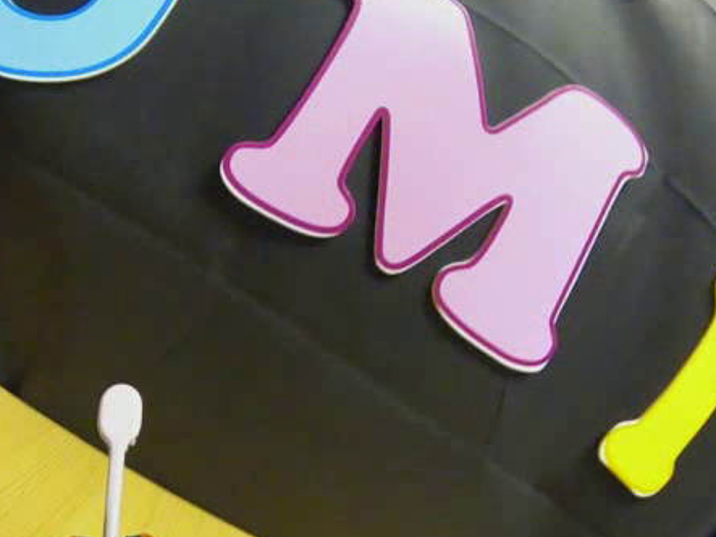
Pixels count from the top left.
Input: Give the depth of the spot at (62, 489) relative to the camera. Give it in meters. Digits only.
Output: 0.347
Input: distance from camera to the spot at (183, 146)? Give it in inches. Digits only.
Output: 16.1
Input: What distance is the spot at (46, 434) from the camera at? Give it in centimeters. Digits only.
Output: 40.8
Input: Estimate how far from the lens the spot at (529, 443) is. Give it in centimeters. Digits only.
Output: 48.1
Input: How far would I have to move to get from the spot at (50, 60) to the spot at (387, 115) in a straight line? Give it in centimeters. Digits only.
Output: 29.7
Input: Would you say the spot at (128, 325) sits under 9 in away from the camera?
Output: nope
